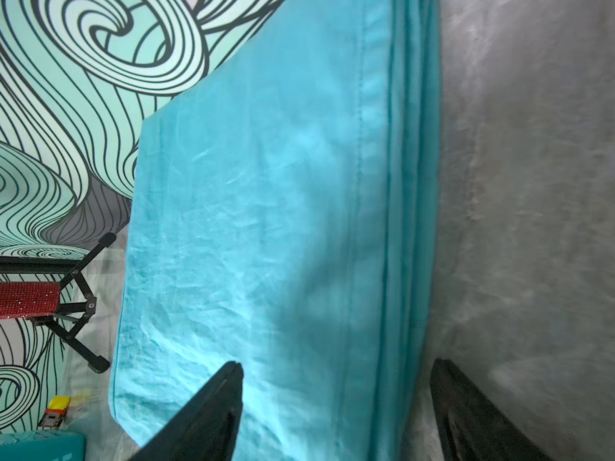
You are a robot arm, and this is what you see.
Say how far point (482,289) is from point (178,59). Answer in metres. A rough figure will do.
0.27
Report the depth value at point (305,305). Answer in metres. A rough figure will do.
0.11
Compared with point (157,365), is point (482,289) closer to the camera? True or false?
true
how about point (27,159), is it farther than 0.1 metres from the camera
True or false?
true
